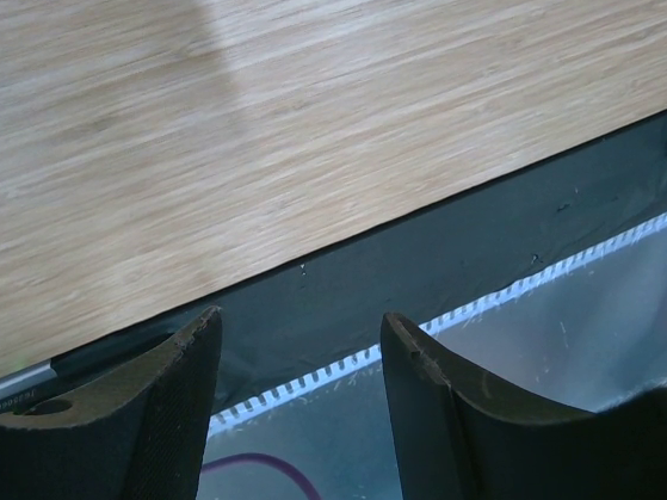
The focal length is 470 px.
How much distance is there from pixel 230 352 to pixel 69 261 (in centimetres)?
11.9

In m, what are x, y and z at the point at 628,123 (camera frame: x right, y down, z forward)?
(0.208, -0.089, 0.337)

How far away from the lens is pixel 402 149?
269 mm

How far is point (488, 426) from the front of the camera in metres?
0.06

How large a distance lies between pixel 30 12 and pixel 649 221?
469mm

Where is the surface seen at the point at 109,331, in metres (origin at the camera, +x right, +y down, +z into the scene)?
(-0.128, 0.046, 0.260)

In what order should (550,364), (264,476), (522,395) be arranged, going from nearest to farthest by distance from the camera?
(522,395), (264,476), (550,364)

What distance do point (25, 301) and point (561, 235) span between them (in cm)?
37.1

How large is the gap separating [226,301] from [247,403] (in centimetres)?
10.4

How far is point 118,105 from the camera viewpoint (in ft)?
0.64

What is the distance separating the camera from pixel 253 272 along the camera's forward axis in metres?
0.28

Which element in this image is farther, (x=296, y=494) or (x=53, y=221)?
(x=296, y=494)

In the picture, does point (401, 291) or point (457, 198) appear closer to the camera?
point (457, 198)

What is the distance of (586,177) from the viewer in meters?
0.35

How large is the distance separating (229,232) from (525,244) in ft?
0.77

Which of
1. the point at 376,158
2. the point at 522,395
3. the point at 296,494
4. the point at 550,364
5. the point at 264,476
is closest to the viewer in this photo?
the point at 522,395

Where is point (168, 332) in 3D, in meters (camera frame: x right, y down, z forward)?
(-0.100, 0.050, 0.279)

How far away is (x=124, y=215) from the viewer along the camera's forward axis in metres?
0.22

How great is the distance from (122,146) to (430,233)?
0.20 meters

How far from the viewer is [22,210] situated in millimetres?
203

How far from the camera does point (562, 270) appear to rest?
1.345 feet

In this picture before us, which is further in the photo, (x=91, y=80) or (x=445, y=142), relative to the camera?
(x=445, y=142)

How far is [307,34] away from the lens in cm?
20.9
